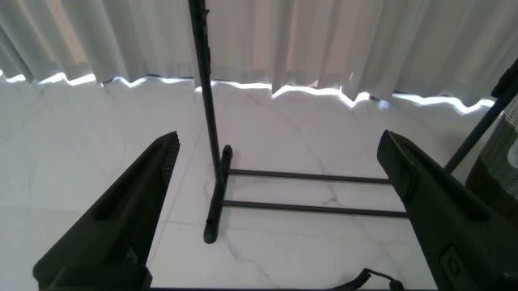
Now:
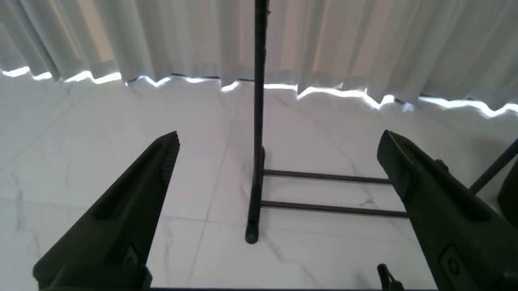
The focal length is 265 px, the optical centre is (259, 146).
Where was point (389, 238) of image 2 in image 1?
[350, 237]
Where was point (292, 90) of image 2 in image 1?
[267, 89]
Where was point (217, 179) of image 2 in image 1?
[182, 180]
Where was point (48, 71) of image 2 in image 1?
[21, 74]
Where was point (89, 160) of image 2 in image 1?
[55, 162]
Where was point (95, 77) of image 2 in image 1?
[69, 78]
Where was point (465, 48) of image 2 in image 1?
[436, 44]
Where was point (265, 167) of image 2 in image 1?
[232, 167]
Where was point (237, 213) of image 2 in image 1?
[199, 213]
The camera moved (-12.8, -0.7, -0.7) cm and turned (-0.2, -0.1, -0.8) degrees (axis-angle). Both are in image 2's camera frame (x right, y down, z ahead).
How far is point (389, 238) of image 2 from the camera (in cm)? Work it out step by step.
In image 1: (350, 237)
Lens distortion: small
Corrected for the turn = (350, 237) rotated by (0.2, 0.1, 0.8) degrees = (349, 237)
Shift in x = 349 − 389 = -40 px
Pixels from centre = 349 − 259 = 90 px
Depth = (focal length × move right − pixels from centre × move ahead) / shift = (265 × (-12.8) − 90 × (-0.7)) / (-40) = (-3392 − (-63)) / (-40) = -3329 / (-40) = 83.2 cm
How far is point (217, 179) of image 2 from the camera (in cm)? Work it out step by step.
In image 1: (182, 180)
Lens distortion: small
Corrected for the turn = (182, 180) rotated by (0.2, 0.1, 0.8) degrees = (182, 178)
Shift in x = 182 − 217 = -35 px
Pixels from centre = 182 − 259 = -77 px
Depth = (focal length × move right − pixels from centre × move ahead) / shift = (265 × (-12.8) − (-77) × (-0.7)) / (-35) = (-3392 − 53.9) / (-35) = -3445.9 / (-35) = 98.5 cm
